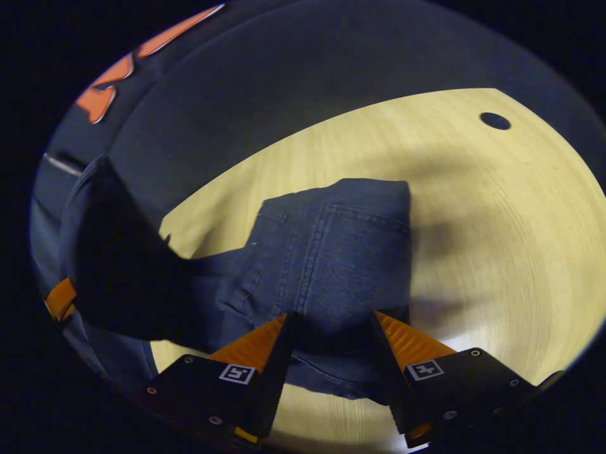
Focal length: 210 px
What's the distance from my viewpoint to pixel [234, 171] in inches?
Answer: 20.2
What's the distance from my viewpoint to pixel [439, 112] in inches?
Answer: 10.1
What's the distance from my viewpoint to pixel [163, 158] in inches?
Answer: 17.0
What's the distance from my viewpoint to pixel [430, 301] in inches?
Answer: 6.6
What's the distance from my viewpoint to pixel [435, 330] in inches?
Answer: 5.9
